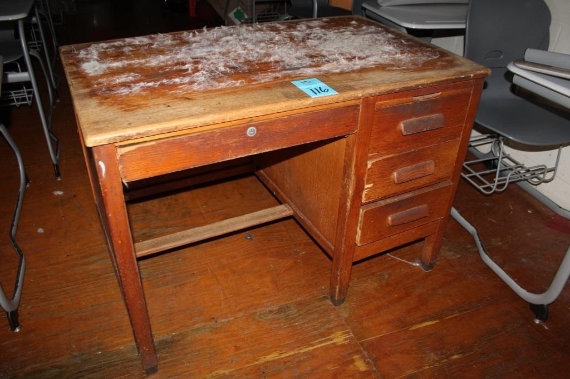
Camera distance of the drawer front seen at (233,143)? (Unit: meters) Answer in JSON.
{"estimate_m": 1.658}
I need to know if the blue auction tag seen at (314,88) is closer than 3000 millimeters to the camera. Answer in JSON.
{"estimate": true}
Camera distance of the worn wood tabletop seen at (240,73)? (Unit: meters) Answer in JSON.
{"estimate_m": 1.828}
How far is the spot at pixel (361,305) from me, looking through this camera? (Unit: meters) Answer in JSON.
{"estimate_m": 2.197}
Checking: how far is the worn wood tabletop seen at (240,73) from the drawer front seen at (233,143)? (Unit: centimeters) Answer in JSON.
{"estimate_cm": 26.6}
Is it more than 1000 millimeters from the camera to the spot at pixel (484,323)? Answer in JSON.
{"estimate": true}
